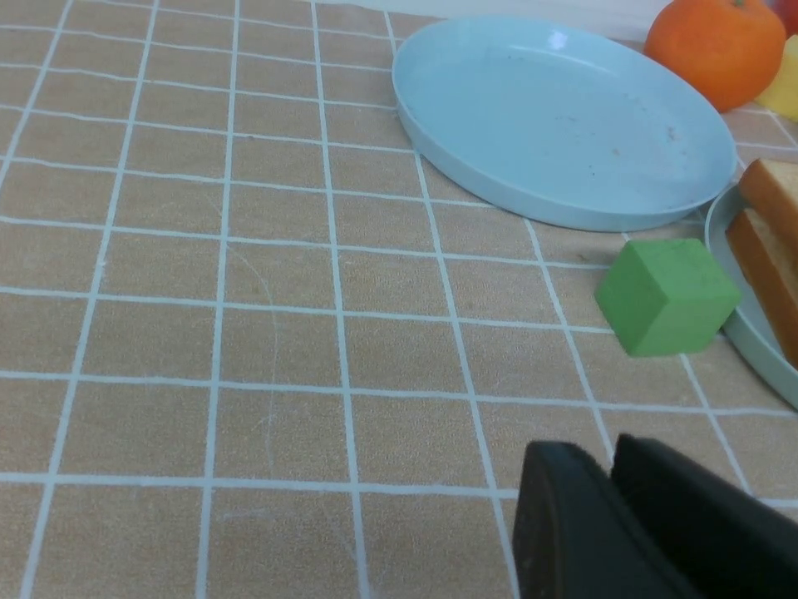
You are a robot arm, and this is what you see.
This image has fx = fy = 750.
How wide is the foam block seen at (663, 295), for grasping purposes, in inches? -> The estimated width of the foam block seen at (663, 295) is 2 inches.
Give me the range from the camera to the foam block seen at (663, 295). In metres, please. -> The depth of the foam block seen at (663, 295) is 0.29 metres.
